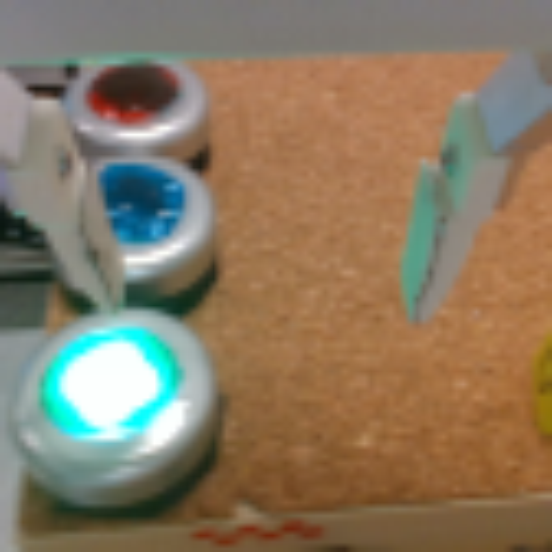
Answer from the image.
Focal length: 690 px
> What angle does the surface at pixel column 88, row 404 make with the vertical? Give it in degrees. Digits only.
87
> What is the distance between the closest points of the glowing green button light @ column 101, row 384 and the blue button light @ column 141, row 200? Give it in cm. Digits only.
4.0
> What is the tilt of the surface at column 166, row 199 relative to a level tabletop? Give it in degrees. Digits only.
16
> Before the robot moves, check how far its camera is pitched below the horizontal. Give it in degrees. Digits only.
52
